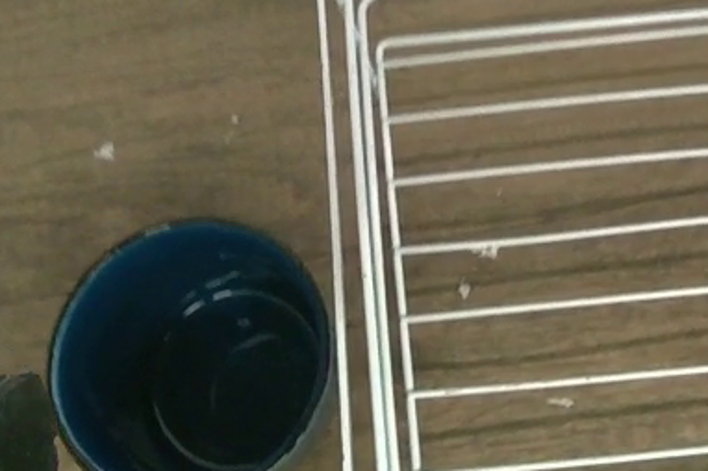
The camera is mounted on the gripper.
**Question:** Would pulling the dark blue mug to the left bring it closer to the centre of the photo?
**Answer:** no

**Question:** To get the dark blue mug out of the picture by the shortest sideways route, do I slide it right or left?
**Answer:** left

